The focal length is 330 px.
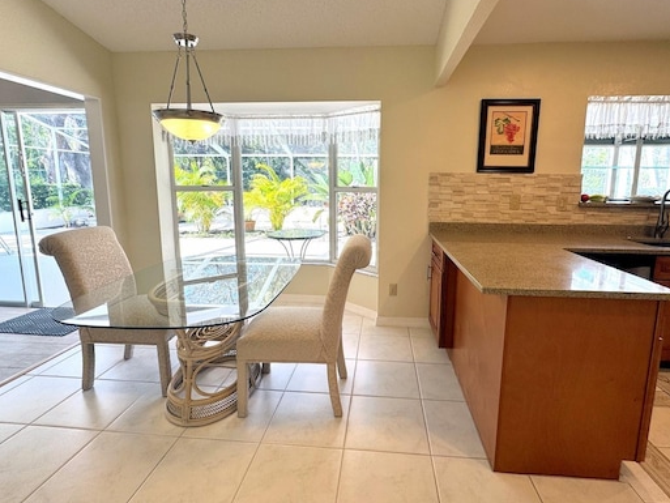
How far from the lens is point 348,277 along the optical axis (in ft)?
5.54

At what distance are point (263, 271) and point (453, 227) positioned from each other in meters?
1.58

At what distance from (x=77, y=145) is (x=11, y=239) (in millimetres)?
1162

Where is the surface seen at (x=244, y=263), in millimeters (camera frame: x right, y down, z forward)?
(-667, 76, 2578)

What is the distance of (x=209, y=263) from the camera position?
8.53ft

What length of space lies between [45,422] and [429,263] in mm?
2634

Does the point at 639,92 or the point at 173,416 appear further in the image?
the point at 639,92

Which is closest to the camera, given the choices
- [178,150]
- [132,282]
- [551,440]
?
[551,440]

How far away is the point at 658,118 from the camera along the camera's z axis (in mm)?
2444

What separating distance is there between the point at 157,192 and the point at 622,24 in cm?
389

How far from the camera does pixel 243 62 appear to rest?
2.77 meters

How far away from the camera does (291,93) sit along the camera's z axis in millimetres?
2754

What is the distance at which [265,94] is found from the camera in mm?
2792

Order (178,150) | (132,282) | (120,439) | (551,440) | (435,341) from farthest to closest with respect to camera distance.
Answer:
1. (178,150)
2. (435,341)
3. (132,282)
4. (120,439)
5. (551,440)

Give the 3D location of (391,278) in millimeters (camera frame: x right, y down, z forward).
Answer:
(504, 228, 2924)

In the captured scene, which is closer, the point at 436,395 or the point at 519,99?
the point at 436,395

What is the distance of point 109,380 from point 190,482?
45.1 inches

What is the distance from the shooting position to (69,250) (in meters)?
2.01

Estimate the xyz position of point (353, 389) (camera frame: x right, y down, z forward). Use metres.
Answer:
(0.12, 0.84, 2.12)

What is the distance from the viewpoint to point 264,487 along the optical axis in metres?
1.48

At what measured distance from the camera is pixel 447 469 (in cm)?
152

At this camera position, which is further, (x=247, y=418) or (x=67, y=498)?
(x=247, y=418)

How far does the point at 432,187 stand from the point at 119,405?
256cm
